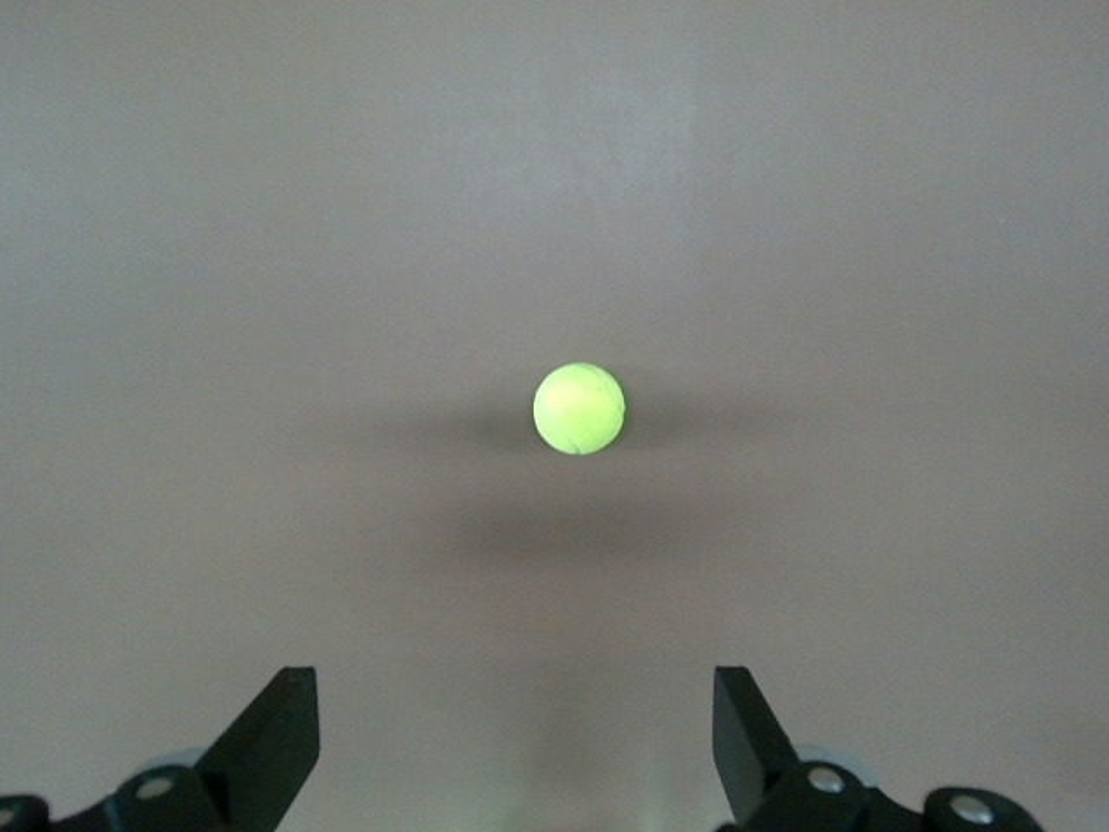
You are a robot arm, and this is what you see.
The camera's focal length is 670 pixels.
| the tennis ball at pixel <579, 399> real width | 0.065 m |
